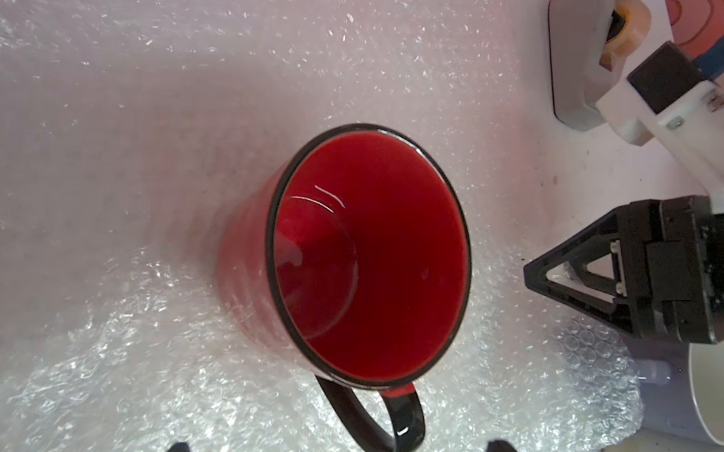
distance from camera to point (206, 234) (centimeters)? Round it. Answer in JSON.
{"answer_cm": 20}

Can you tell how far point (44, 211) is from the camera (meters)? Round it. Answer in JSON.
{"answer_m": 0.16}

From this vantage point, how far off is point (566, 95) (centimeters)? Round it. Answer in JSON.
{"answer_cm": 37}

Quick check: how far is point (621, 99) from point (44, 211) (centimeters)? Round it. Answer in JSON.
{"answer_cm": 32}

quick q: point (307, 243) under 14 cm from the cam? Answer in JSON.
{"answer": false}

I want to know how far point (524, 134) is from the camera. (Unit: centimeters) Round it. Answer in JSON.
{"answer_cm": 35}

